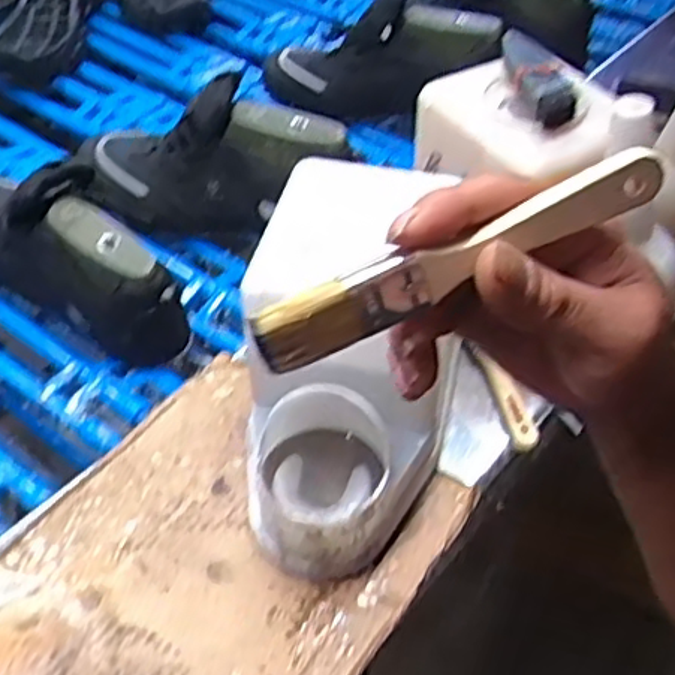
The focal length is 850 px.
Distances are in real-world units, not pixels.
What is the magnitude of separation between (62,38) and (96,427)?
675 mm

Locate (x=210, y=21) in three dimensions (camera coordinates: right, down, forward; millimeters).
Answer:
(-180, -448, 1212)

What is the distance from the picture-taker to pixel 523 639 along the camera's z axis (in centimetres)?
136.5

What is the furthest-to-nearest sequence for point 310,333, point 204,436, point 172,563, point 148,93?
1. point 148,93
2. point 204,436
3. point 172,563
4. point 310,333

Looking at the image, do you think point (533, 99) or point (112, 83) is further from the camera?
point (112, 83)

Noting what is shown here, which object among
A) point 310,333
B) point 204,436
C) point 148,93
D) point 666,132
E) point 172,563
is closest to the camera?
point 310,333

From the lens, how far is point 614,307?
30.6 centimetres

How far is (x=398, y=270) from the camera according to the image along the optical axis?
291 millimetres

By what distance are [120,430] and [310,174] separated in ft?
0.845

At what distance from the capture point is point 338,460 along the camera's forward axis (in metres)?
0.579

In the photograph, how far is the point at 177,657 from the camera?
20.56 inches

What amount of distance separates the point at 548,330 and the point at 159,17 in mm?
1042

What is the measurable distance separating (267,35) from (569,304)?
38.90 inches

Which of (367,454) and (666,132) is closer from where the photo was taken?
(367,454)

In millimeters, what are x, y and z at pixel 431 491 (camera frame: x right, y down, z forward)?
(67, 110, 600)

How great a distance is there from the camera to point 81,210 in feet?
2.297

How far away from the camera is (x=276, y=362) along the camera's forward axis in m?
0.293

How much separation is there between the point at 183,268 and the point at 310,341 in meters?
0.545

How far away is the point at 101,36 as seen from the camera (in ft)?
3.917

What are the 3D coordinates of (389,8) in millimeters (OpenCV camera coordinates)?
(57, -354, 912)

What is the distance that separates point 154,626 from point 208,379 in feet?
0.679

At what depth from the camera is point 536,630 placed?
1362 mm

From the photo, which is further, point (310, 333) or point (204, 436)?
point (204, 436)
